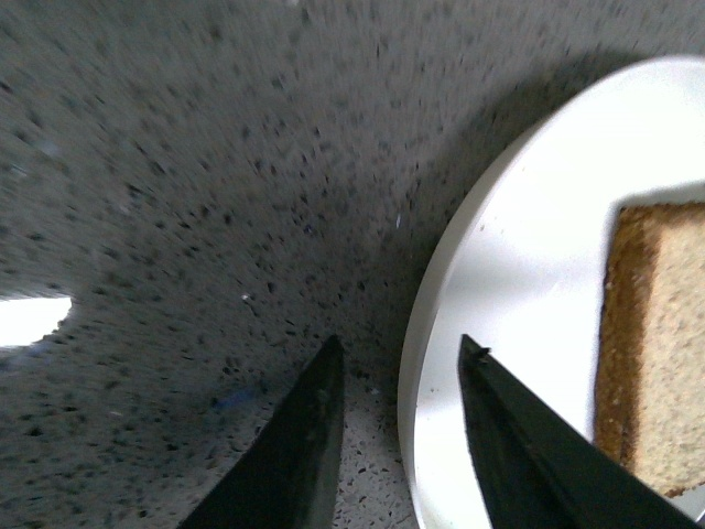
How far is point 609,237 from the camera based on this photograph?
15.0 centimetres

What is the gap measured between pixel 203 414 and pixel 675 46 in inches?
7.68

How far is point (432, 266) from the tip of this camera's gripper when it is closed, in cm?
2.7

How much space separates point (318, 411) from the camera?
7.5cm

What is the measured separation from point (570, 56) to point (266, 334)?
123mm

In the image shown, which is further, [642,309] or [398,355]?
[642,309]

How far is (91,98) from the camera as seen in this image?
3.30 inches

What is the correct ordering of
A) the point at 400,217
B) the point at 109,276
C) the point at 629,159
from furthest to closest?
the point at 629,159
the point at 400,217
the point at 109,276

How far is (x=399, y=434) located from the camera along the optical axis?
115mm

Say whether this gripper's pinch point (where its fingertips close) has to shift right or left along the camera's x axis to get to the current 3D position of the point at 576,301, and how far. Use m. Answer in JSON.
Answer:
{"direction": "right", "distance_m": 0.066}

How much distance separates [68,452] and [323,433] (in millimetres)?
58

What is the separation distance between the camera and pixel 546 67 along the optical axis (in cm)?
13.1

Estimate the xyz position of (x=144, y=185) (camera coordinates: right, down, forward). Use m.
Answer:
(-0.043, -0.018, 0.090)

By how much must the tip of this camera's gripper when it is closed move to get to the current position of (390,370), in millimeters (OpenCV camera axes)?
(0, 9, 21)

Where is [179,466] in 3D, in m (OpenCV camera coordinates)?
(-0.040, 0.045, 0.101)

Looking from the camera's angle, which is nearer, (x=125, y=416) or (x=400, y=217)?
(x=125, y=416)

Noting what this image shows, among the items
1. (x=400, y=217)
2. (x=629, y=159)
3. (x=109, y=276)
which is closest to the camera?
(x=109, y=276)

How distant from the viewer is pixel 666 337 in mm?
150

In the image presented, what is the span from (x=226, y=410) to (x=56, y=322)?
0.041 m

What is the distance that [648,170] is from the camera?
0.151 meters

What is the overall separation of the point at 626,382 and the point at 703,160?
0.088 meters

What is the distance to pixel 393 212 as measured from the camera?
0.116 meters

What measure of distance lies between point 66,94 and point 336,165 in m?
0.057

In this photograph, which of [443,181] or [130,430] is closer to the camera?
[130,430]

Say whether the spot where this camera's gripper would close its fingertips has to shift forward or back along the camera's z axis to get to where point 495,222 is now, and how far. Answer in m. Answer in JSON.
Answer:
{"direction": "forward", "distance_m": 0.024}

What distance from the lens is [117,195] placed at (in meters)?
0.088

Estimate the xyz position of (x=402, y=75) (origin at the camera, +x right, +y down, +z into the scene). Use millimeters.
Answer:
(13, -50, 112)
